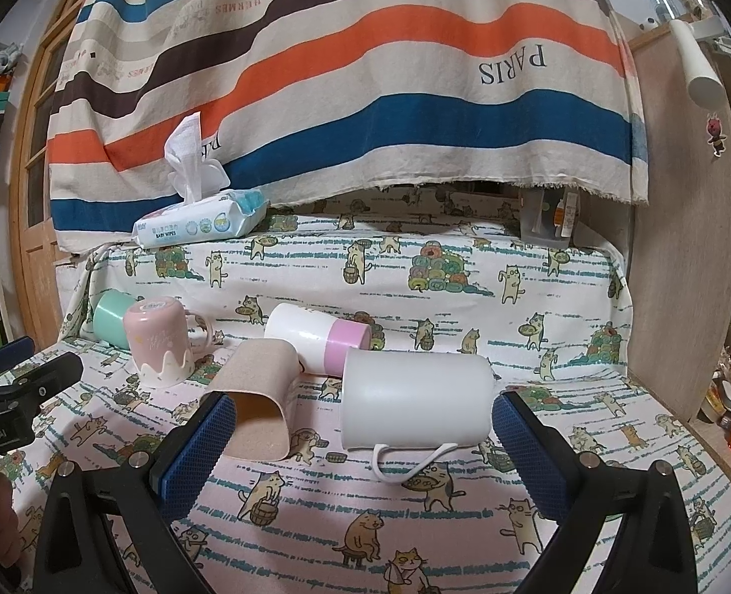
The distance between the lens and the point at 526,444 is 3 in.
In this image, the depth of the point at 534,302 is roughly 15 in.
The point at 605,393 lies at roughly 11 in from the camera.
